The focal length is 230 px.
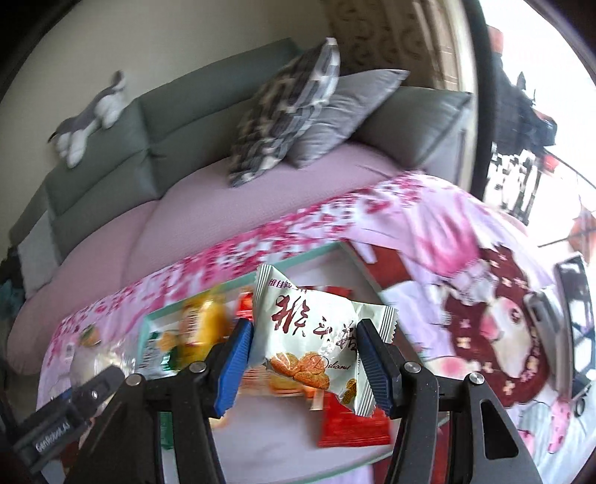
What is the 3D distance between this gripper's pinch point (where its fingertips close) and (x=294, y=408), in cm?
10.7

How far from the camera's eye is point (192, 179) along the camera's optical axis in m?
0.69

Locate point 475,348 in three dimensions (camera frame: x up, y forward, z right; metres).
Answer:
(-0.085, 0.167, 0.172)

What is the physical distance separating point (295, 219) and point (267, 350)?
30.1 centimetres

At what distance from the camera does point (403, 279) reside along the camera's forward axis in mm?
253

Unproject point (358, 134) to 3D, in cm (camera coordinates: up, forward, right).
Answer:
(34.5, 53.5, 15.3)

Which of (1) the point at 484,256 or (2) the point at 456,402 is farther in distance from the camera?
(1) the point at 484,256

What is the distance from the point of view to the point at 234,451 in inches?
5.99

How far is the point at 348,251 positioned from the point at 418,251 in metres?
0.10

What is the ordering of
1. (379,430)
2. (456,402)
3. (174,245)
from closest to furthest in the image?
(456,402) < (379,430) < (174,245)

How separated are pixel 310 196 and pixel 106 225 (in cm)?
91.2

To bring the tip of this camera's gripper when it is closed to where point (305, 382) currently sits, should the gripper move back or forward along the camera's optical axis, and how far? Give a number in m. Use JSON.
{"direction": "back", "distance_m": 0.030}

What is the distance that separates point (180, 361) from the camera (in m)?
0.20

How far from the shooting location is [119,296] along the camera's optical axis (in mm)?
355

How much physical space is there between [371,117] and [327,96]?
0.463 ft

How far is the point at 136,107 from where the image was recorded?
0.66m

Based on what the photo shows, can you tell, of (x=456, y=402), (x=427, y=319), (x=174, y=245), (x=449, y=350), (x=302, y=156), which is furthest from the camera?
(x=302, y=156)

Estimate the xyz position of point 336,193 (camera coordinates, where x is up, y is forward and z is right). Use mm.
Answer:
(132, 419, 66)

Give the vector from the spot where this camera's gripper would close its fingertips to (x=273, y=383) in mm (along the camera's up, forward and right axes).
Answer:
(-60, 35, -24)

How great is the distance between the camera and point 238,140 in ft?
1.69

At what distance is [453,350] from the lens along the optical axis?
17.5 cm

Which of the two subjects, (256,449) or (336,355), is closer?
(336,355)

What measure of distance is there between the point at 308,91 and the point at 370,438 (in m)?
0.55

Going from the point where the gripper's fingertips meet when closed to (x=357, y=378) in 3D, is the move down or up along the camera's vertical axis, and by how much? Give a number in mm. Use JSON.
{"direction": "down", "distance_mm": 22}

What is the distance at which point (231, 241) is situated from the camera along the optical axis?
0.39 m

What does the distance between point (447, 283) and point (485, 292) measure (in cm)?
5.2

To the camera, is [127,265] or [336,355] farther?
[127,265]
